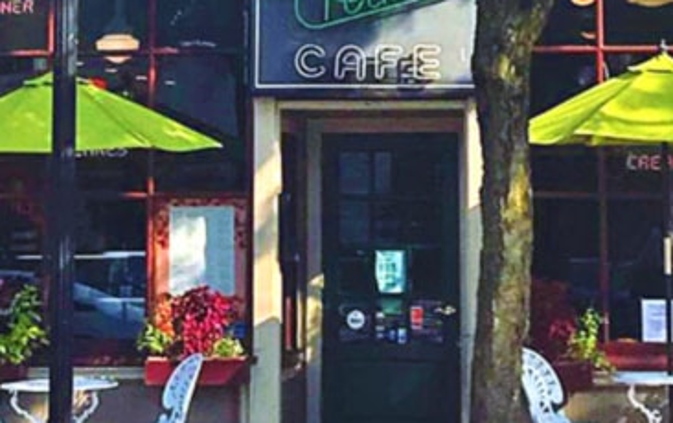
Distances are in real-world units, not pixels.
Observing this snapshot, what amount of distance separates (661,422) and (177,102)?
449cm

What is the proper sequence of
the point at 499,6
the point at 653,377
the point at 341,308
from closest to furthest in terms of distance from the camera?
the point at 499,6, the point at 653,377, the point at 341,308

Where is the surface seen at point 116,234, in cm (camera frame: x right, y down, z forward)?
(-173, 18, 1161)

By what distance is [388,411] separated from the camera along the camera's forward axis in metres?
11.9

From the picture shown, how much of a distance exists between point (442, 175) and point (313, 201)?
1.09 metres

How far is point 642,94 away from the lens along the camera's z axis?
10074 millimetres

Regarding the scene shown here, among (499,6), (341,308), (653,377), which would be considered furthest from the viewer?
(341,308)

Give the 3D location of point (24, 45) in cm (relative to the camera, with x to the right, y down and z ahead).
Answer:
(-251, -134, 1185)

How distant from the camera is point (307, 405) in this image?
12069mm

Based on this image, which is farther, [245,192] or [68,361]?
[245,192]

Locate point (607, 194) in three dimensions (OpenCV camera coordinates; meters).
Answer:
(2.11, -0.14, 11.30)

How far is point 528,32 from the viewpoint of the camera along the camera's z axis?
8.44 metres

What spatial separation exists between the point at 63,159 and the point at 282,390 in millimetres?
3300

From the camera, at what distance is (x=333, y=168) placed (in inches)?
482

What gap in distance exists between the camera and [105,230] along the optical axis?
458 inches

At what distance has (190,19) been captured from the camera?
11667 mm

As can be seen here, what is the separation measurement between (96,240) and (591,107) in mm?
4088

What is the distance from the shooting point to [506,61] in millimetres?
8366

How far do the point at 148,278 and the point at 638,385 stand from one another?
12.7 ft

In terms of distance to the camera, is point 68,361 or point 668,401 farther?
point 668,401

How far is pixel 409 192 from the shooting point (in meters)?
12.1

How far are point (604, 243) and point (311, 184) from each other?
2510mm
